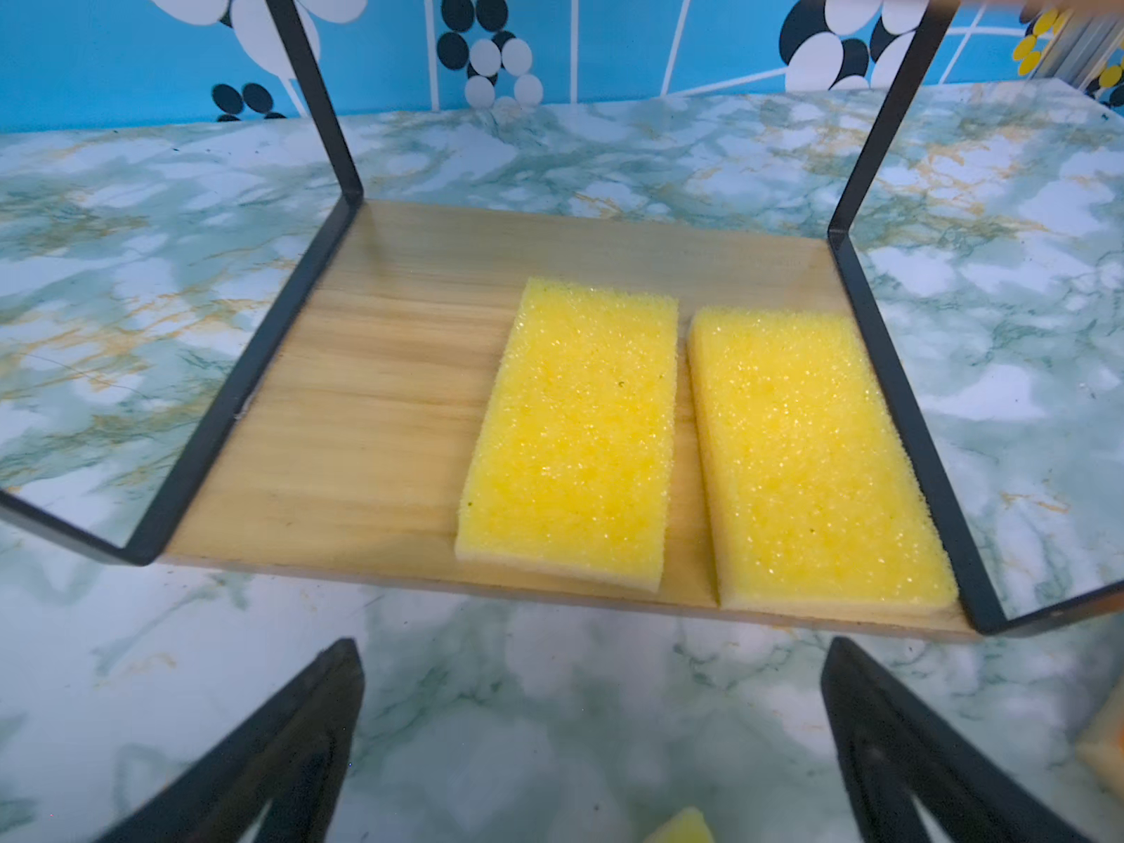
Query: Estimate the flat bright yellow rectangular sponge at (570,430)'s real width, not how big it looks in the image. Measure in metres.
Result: about 0.068 metres
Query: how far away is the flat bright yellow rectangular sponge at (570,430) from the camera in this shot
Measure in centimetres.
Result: about 16.9 centimetres
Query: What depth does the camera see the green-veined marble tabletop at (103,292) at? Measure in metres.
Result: about 0.242 metres
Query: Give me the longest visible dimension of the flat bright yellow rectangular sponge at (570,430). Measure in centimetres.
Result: about 11.5 centimetres
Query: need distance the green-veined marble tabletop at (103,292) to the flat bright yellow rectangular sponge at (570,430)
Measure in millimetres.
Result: about 261 millimetres
